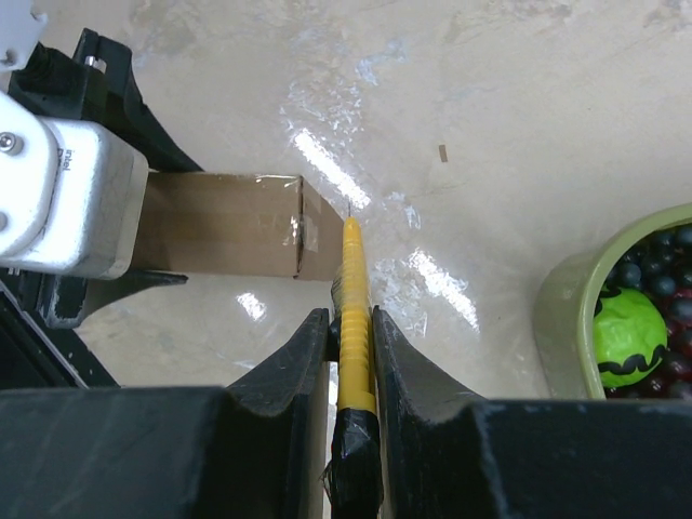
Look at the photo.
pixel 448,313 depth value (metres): 0.418
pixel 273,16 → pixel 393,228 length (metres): 0.264
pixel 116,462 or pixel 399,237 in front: pixel 116,462
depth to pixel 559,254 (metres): 0.410
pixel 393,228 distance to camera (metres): 0.428
